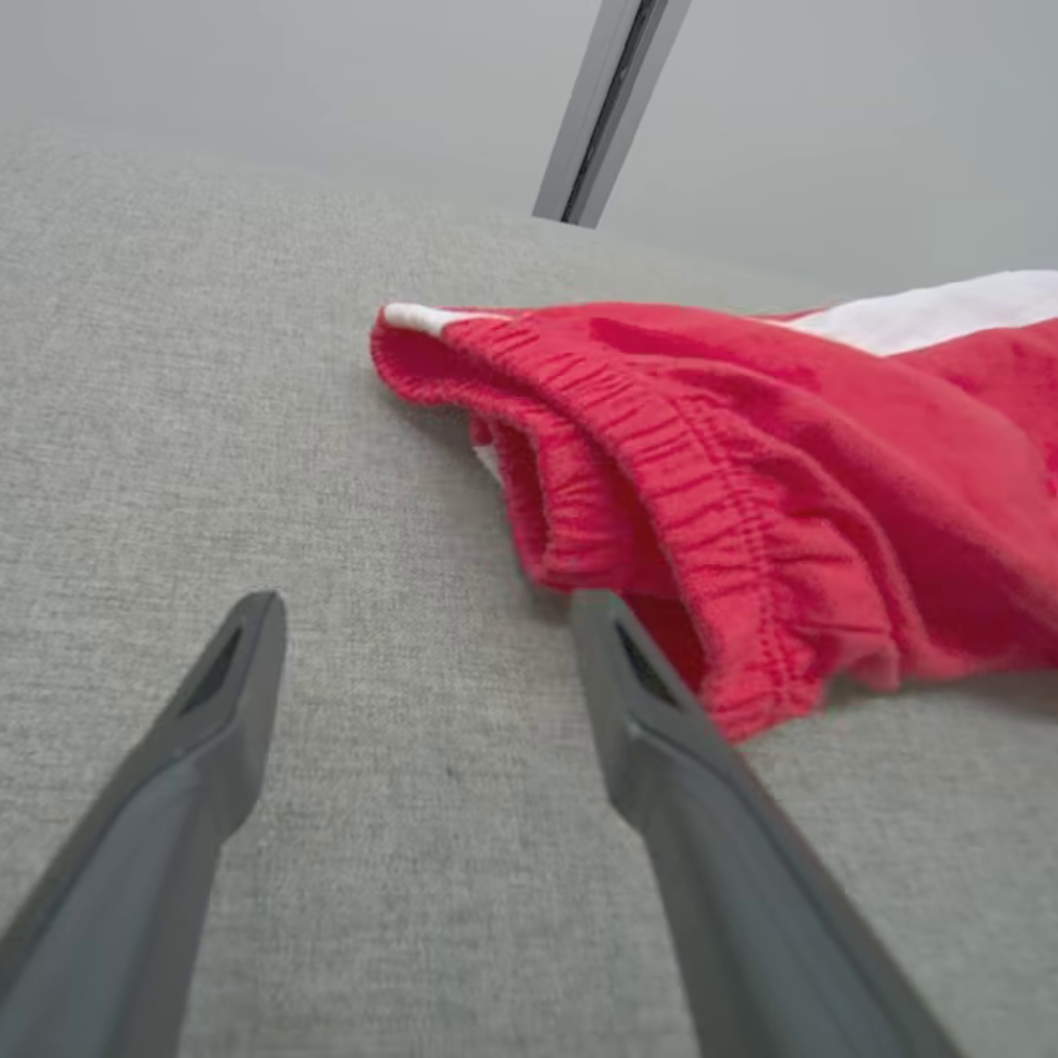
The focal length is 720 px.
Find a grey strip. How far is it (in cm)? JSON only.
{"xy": [585, 159], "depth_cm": 66.4}
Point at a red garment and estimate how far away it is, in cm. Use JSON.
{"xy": [1023, 497], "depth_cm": 16.8}
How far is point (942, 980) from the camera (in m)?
0.127
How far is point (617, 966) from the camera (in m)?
0.115
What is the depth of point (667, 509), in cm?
13.8
